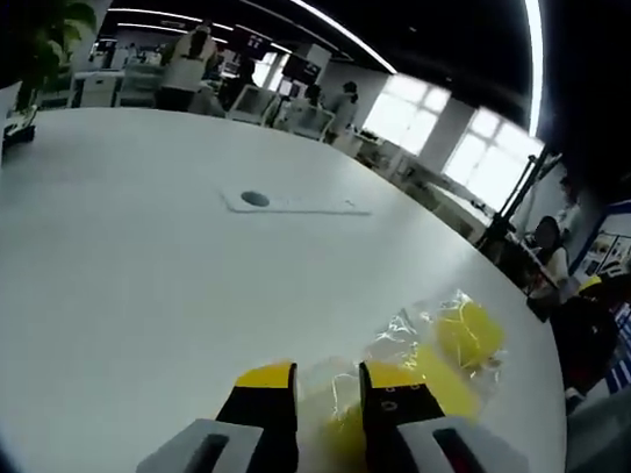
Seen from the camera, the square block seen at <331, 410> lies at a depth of 13 centimetres.
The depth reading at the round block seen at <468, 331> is 20 centimetres.
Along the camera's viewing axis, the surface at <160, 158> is 33 centimetres out.
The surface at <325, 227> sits 36 centimetres from the camera.
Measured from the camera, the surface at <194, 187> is 30 centimetres away.
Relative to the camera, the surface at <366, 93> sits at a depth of 532 centimetres.
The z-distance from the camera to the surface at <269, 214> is 32 centimetres.
